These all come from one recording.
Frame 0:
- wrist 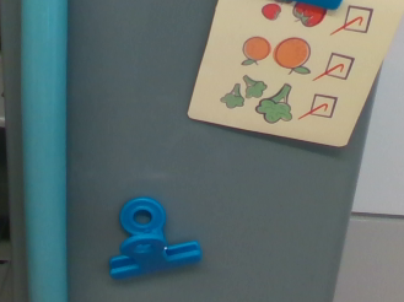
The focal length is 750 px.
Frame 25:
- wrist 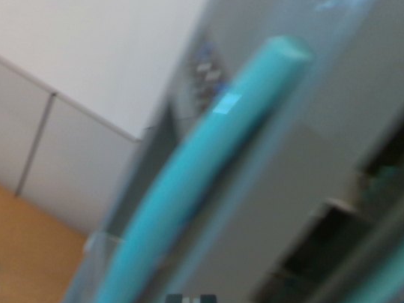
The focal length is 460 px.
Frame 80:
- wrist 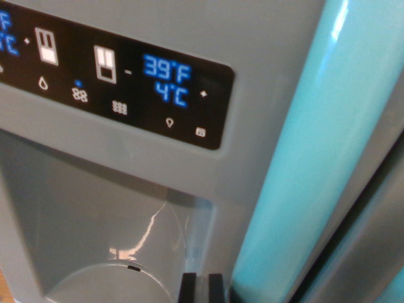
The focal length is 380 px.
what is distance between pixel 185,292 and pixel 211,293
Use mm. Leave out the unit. 9
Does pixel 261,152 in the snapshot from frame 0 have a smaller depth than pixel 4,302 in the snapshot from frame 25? yes
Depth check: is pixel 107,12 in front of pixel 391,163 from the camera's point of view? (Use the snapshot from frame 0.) yes
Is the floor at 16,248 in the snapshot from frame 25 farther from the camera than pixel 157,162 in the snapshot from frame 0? yes
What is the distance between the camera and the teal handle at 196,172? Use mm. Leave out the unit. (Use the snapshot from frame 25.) 223
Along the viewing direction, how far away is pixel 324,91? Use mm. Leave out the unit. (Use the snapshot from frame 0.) 348
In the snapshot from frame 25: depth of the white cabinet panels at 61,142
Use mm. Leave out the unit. 665
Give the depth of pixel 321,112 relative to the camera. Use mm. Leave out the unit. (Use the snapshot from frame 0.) 354
